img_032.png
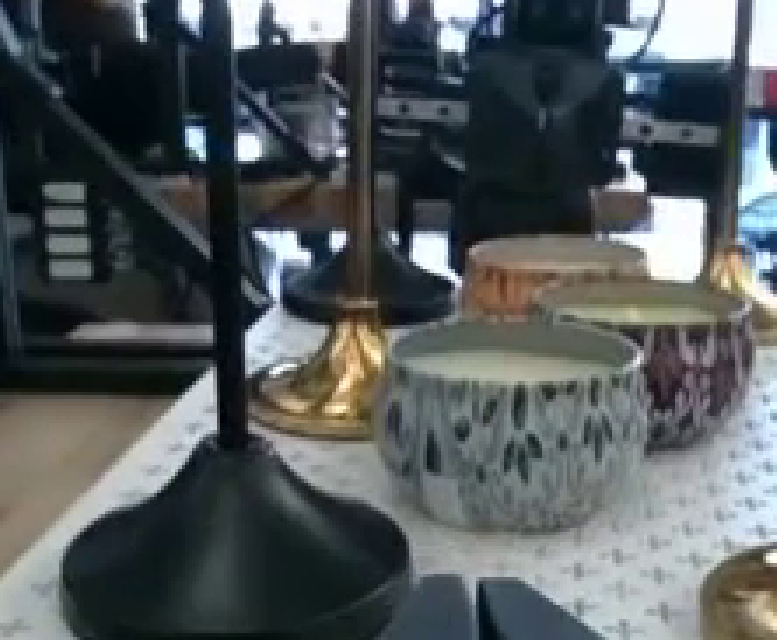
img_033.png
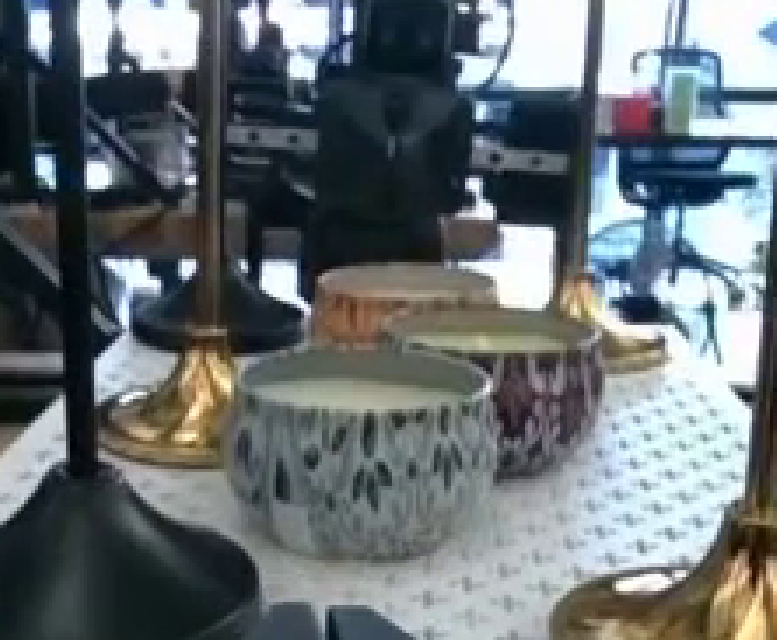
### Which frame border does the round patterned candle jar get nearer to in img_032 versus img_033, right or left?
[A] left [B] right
B

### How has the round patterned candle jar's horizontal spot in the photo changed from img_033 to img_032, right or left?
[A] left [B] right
B

